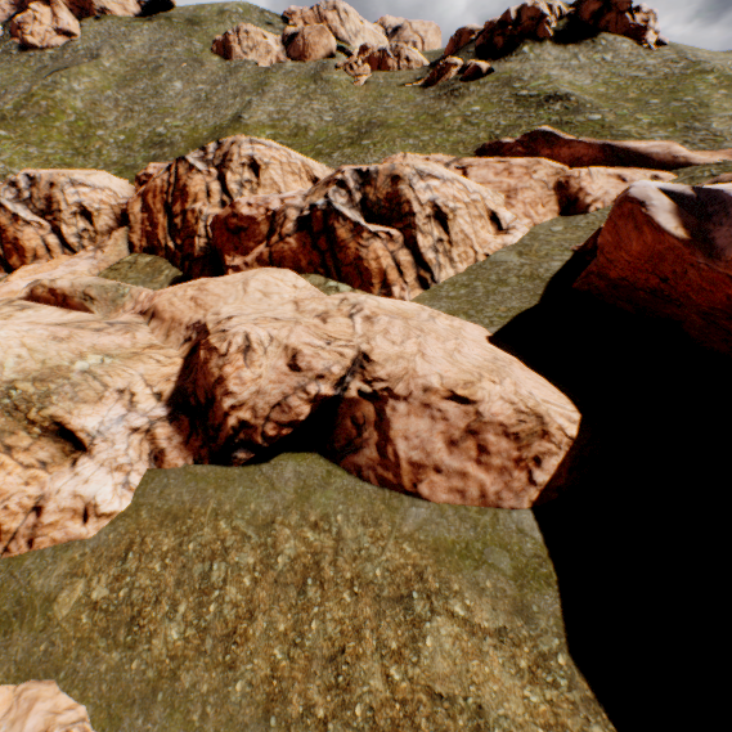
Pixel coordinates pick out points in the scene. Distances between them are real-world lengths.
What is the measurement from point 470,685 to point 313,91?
74.9m

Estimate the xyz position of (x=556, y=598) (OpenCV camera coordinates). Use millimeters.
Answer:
(4807, 5883, 10710)

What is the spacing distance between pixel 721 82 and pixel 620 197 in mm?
42267

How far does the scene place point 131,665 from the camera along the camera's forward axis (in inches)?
428

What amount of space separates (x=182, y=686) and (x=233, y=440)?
697 cm

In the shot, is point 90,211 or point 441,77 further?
point 441,77

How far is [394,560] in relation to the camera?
1212 centimetres

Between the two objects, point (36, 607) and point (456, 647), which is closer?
point (456, 647)

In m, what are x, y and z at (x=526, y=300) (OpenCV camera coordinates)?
(8.16, -3.36, 21.04)

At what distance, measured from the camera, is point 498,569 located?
11.5 m

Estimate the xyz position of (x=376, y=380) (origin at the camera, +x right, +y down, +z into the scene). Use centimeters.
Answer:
(35, 49, 1476)

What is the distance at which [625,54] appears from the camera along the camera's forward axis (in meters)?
52.8

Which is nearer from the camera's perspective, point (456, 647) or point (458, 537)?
point (456, 647)

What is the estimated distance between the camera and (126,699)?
10.4m

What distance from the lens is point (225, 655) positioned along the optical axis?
10782 mm

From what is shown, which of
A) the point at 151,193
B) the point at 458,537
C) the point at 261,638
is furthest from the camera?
the point at 151,193

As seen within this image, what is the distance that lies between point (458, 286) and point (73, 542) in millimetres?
20671

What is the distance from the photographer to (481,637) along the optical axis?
1033 cm

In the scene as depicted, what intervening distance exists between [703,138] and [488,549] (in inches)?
1501

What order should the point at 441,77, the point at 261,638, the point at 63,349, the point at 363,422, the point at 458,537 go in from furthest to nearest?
the point at 441,77 > the point at 63,349 > the point at 363,422 > the point at 458,537 > the point at 261,638

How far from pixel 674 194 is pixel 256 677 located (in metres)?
20.4

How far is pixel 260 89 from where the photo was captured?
65.6 meters

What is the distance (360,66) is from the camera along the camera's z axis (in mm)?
67926
